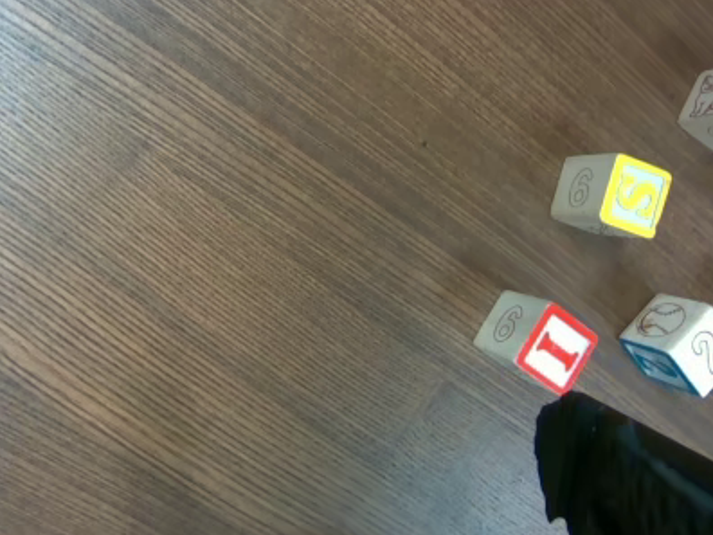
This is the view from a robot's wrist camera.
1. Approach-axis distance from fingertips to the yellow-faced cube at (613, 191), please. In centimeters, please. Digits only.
15.0
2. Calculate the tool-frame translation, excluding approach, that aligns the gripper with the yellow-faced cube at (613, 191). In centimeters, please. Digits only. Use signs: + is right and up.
(14.1, -2.4)
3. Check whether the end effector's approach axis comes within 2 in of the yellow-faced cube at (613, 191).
nope
